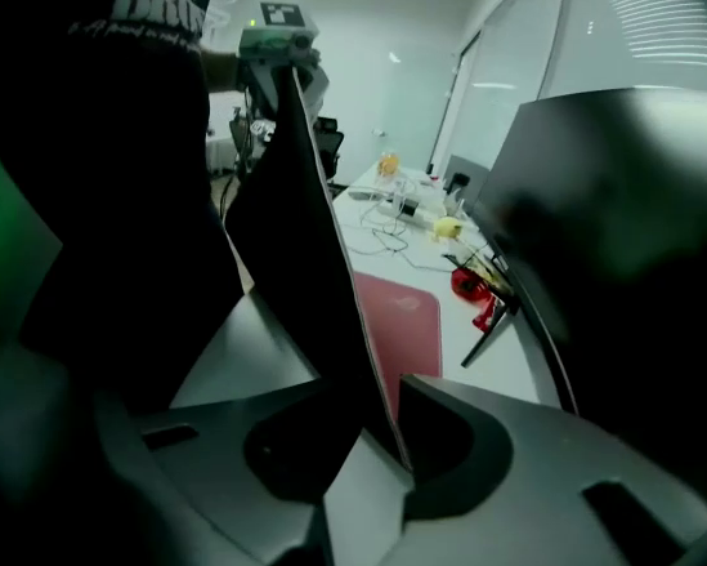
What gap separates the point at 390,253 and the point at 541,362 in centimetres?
42.0

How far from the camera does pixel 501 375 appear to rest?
250 mm

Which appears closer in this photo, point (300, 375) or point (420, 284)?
point (300, 375)

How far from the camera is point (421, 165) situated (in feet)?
8.293

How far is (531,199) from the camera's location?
25.0 cm

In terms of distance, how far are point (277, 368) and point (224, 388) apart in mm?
73

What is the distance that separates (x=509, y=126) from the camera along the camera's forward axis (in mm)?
535

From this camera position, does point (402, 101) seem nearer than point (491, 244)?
No

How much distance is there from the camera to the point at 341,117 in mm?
2488

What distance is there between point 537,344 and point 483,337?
165 mm

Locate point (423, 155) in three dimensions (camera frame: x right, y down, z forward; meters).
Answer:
(0.979, -1.882, 2.422)

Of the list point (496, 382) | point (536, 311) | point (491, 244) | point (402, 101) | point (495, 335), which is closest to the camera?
point (536, 311)

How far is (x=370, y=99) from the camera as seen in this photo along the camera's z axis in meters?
2.198

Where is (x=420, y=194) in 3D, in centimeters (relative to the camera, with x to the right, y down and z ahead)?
(29.1, -39.8, 78.3)

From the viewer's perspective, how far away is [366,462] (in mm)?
166

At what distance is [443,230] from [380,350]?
1.522 ft

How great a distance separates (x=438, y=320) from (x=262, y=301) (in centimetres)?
31.0

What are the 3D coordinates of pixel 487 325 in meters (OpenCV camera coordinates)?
(0.259, 0.085, 0.321)

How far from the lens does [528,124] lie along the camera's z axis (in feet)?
0.857

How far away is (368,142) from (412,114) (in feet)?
2.566

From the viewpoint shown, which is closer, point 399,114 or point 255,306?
point 255,306

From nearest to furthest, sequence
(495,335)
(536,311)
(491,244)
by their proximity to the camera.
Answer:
1. (536,311)
2. (495,335)
3. (491,244)

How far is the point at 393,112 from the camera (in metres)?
2.209
